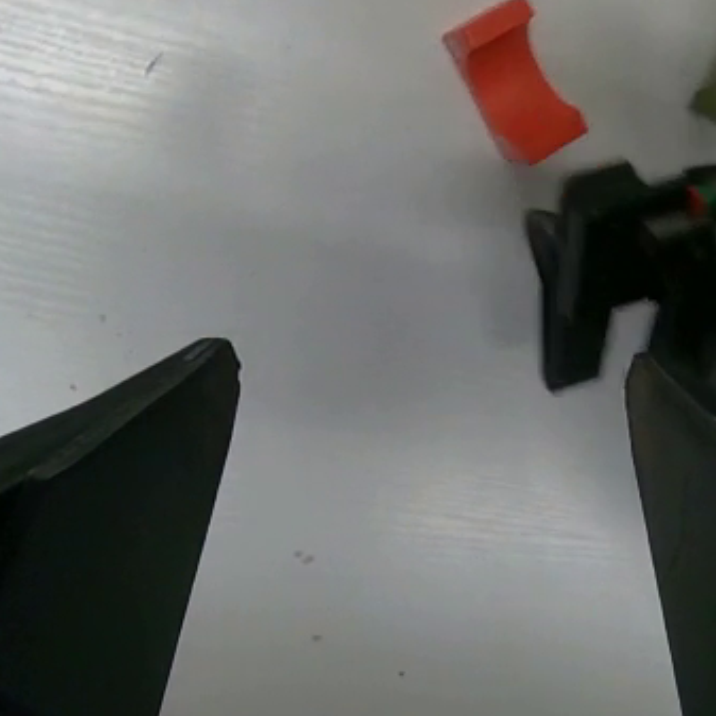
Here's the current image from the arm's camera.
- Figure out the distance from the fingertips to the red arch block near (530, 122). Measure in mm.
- 202 mm
